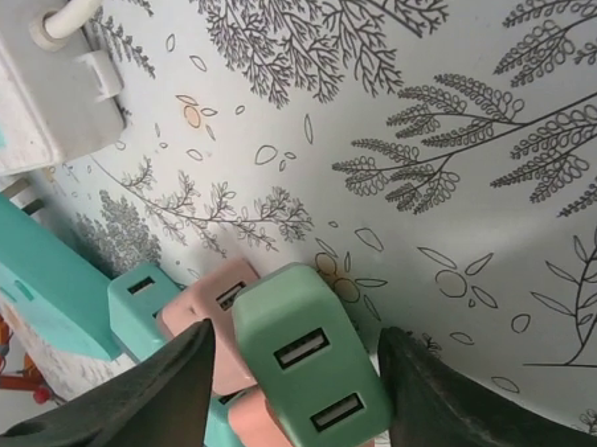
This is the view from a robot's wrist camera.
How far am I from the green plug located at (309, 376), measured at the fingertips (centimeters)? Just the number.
2
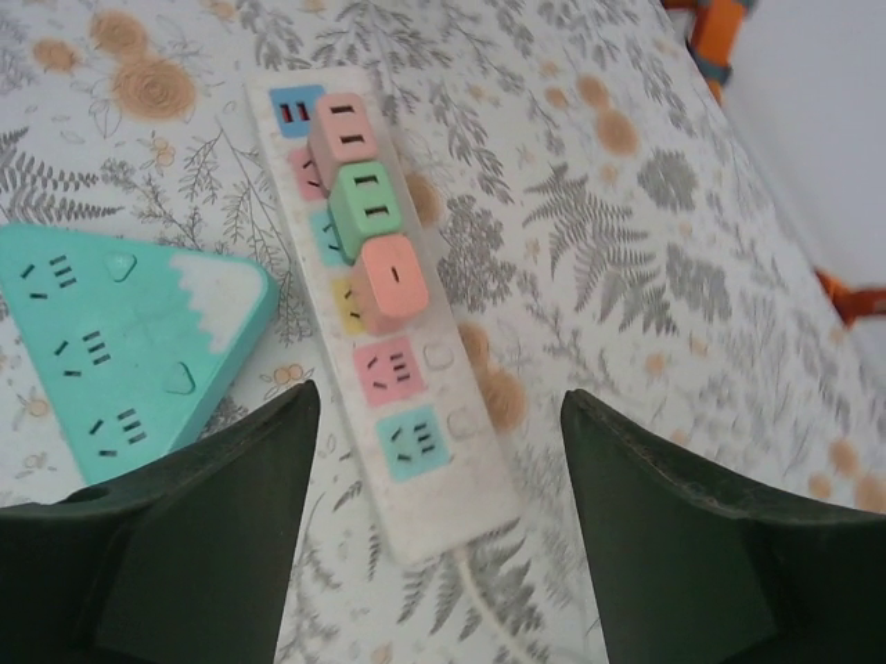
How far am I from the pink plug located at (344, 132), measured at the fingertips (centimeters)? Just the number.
19
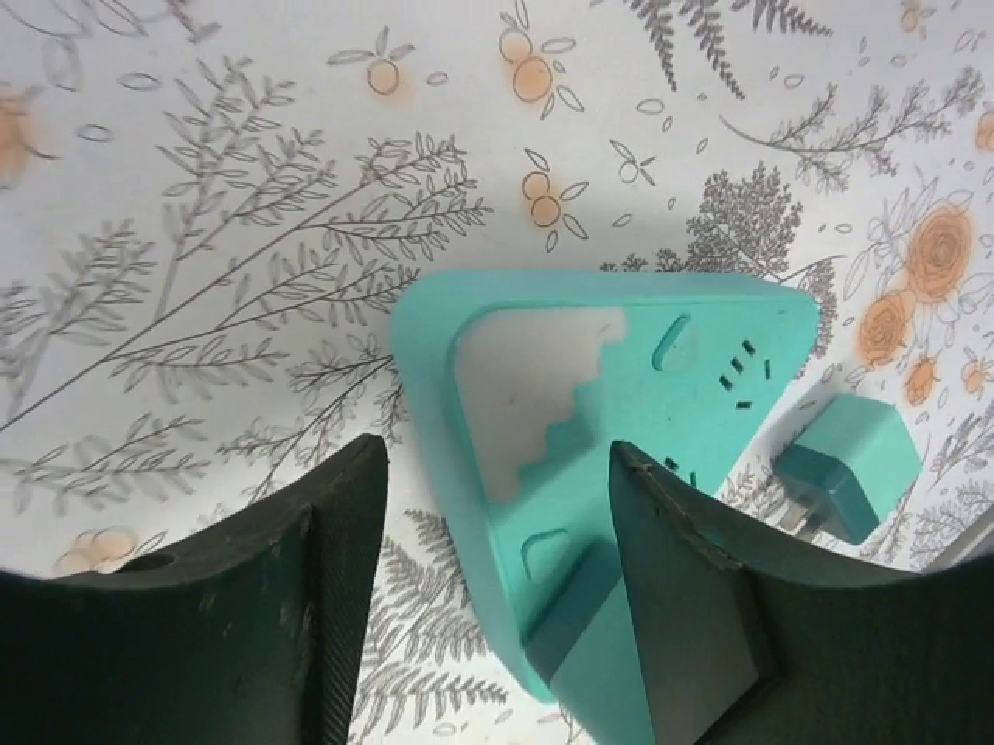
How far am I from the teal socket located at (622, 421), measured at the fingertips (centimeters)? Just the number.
4
